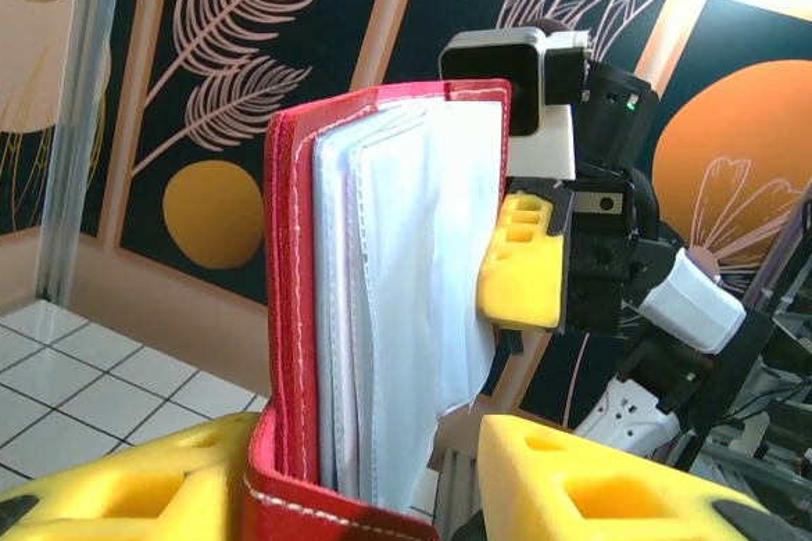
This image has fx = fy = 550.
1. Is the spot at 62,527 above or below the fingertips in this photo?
below
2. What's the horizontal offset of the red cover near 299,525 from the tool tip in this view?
left 0.4 in
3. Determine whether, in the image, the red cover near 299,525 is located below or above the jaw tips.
below
